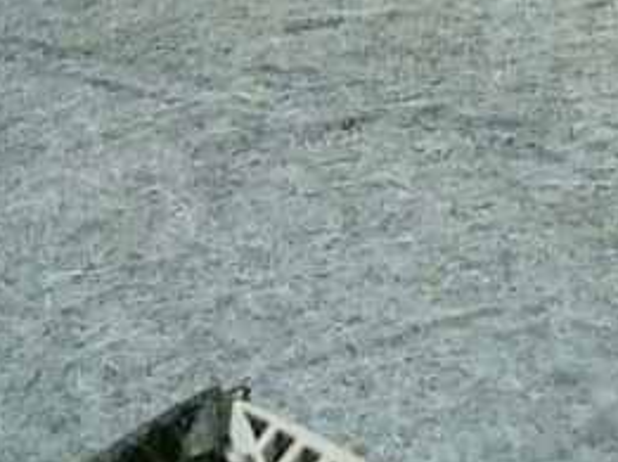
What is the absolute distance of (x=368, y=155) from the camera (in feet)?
0.70

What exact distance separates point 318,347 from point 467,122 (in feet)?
0.18

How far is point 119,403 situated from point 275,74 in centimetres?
7.6

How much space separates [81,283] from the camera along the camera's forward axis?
20.6cm

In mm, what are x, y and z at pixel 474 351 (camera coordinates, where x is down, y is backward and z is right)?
(22, -193, 30)

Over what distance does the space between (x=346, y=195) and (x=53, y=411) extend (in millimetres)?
69

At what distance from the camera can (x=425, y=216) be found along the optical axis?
0.676 ft

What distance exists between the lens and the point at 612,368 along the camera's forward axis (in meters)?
0.19

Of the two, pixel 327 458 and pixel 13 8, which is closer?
pixel 327 458

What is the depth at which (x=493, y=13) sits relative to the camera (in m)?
0.23

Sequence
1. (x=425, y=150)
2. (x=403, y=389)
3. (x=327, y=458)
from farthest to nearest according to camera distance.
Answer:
1. (x=425, y=150)
2. (x=403, y=389)
3. (x=327, y=458)

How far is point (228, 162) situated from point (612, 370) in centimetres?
8.4

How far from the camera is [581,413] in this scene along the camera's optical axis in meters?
0.19

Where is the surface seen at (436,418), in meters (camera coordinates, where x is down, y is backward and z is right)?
(0.033, -0.189, 0.023)

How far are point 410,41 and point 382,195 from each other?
0.04m

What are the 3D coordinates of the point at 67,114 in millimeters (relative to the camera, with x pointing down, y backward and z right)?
(-24, -223, -51)

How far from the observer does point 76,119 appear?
0.22 m

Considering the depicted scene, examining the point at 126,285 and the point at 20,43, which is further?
the point at 20,43

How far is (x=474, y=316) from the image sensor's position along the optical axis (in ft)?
0.65

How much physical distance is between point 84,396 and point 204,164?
0.05 meters

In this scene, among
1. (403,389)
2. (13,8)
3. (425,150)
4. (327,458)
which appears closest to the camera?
(327,458)

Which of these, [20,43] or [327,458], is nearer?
[327,458]

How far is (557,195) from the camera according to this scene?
8.11 inches
